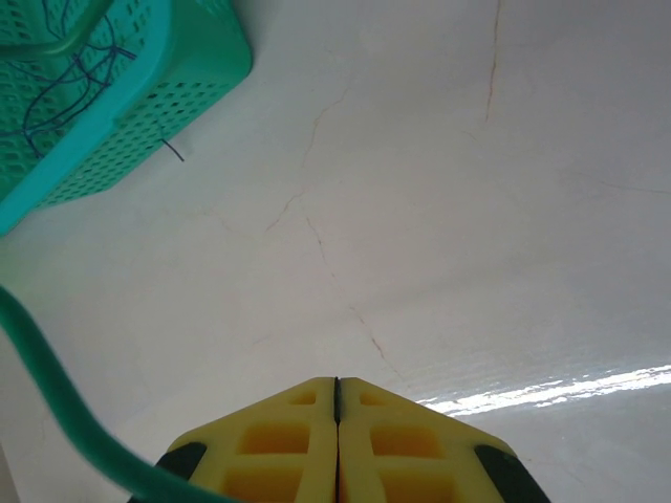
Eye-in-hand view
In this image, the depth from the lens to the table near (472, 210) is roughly 217 millimeters.
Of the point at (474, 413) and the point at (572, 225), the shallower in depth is the point at (572, 225).
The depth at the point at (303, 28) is 251 millimeters.
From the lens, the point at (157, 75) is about 181 millimeters away.
